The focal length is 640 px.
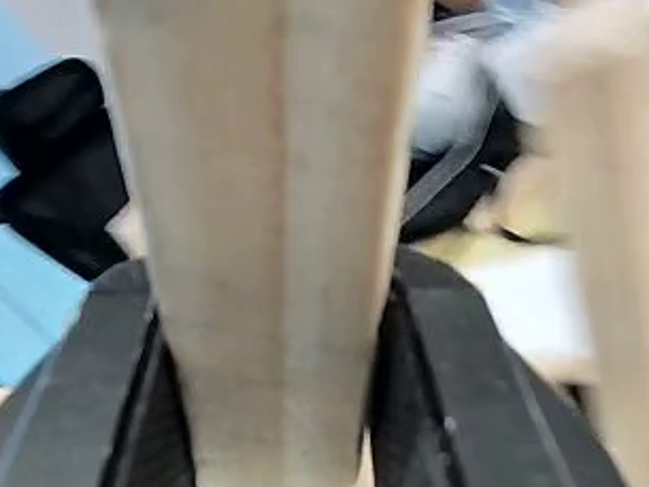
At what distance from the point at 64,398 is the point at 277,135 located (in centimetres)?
3.3

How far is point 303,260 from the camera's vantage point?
0.063 m

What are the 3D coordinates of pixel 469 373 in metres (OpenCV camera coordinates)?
(0.014, 0.013, 0.066)

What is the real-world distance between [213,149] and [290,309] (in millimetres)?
20

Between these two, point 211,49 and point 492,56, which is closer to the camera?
point 211,49

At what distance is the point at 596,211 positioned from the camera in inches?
5.58

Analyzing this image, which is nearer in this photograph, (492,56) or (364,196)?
(364,196)

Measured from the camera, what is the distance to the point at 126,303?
7.3cm

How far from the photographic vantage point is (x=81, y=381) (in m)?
0.063

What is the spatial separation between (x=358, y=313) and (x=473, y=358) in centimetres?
1.3

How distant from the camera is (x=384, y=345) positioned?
0.252 ft

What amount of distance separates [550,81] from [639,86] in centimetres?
1.6

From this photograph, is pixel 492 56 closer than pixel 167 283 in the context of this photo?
No

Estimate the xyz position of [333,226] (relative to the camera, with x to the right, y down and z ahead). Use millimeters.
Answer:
(1, -2, 61)

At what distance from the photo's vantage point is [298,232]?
0.061 m

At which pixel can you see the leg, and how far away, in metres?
[267,52], 0.049 metres

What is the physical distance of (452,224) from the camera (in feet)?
1.924

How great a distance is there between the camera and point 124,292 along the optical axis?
0.246 ft
